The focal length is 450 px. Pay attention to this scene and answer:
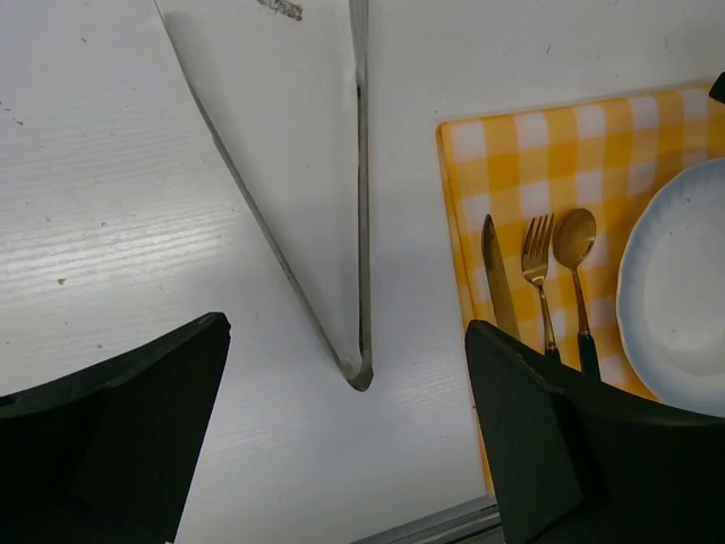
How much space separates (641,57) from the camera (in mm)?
361

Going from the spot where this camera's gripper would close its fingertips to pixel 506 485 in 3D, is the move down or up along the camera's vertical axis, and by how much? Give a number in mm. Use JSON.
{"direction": "down", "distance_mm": 34}

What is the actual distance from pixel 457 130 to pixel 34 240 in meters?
0.281

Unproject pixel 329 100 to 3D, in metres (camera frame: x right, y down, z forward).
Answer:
(-0.023, -0.119, 0.301)

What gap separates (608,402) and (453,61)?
0.303 metres

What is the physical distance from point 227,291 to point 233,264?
19mm

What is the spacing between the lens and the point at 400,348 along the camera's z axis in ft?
1.075

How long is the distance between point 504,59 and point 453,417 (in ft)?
0.900

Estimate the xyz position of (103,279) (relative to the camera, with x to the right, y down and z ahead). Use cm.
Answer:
(-16.1, 0.2, 27.5)

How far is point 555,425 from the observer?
79 mm

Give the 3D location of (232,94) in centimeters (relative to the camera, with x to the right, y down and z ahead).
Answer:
(-8.4, -11.7, 28.6)

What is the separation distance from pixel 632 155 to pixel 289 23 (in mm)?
280

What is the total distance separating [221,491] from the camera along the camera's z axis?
30.3 centimetres

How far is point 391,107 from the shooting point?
0.312m

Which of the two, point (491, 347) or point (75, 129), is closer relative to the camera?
point (491, 347)

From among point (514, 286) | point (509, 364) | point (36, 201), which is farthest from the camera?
point (514, 286)

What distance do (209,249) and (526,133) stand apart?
240 millimetres

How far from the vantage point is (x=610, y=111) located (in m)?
0.339

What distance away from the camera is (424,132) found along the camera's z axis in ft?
1.048

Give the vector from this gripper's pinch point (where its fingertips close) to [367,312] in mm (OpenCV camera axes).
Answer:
(10, 9, 170)

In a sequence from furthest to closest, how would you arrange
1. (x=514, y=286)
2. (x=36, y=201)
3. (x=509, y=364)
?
(x=514, y=286)
(x=36, y=201)
(x=509, y=364)

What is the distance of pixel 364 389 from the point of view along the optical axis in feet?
1.061

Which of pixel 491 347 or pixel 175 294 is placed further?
pixel 175 294

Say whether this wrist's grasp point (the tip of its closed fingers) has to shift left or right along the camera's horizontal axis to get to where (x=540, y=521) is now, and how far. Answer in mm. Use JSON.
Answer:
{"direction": "right", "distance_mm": 41}

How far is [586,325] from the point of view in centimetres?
36.2

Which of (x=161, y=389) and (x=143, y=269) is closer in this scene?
(x=161, y=389)

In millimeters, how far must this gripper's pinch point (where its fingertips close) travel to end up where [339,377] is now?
178
